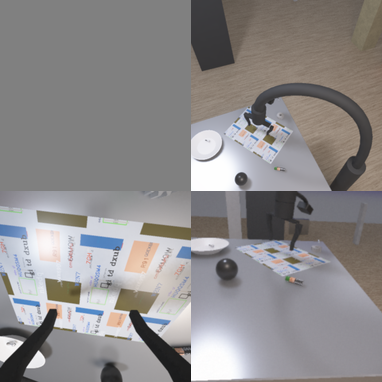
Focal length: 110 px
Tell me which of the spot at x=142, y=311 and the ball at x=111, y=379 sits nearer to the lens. The closer one is the spot at x=142, y=311.
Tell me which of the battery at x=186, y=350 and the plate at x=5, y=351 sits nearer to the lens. The closer one is the battery.
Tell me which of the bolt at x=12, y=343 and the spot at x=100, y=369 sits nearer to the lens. The closer one is the bolt at x=12, y=343.
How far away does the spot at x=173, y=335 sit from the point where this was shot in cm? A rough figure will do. Its depth is about 22 cm.
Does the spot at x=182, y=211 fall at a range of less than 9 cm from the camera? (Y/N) N
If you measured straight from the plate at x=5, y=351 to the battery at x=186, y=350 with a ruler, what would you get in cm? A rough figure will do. Roughly 44 cm in a straight line.
